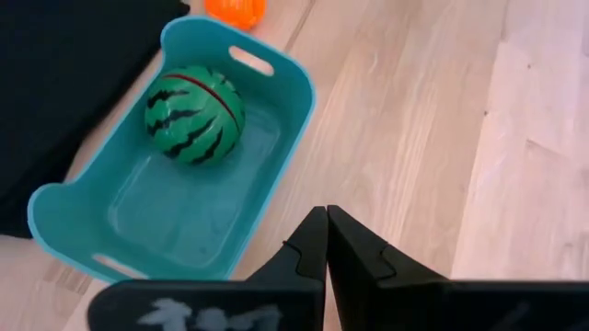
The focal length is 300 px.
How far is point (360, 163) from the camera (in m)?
0.237
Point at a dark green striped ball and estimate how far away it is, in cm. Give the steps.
Pixel: (194, 112)
Endpoints: (144, 115), (245, 115)
Apparent size = 245 − 144 = 101 px
Physical size ≈ 5.7 cm
Distance from the camera = focal length × physical size ÷ apparent size = 300 × 5.7 ÷ 101 = 16.9 cm
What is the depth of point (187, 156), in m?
0.174
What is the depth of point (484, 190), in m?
0.249
